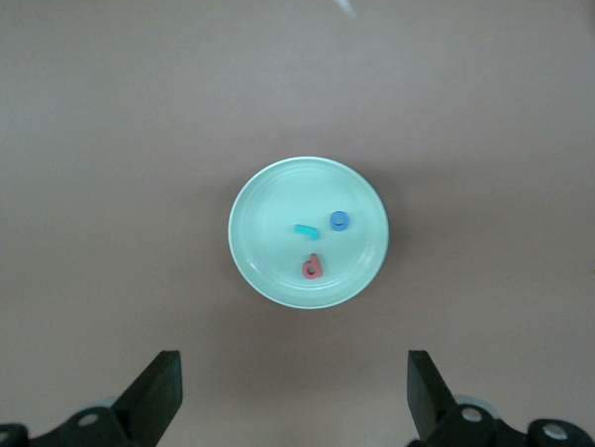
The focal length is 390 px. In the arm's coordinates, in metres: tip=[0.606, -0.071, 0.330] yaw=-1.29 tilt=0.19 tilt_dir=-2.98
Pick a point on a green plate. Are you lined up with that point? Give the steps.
Green plate: pixel (300, 191)
Going straight down, the gripper lands at: (317, 191)
Gap right in the picture: about -0.021 m
Gap up in the picture: about 0.000 m
Picture right, in the arm's axes = (cos(yaw), sin(yaw)) = (cos(-1.29), sin(-1.29)) = (0.277, -0.961)
Picture up, in the arm's axes = (-sin(yaw), cos(yaw)) = (0.961, 0.277)
Move = gap right * picture right + gap up * picture up = -0.021 * (0.277, -0.961) + 0.000 * (0.961, 0.277) = (-0.006, 0.020) m
Goal = tip + move = (0.606, -0.071) + (-0.006, 0.020) = (0.600, -0.051) m
Distance to move = sqrt((-0.006)^2 + 0.020^2) = 0.021 m
Lined up (within 0.02 m)? 0.021 >= 0.02, so no
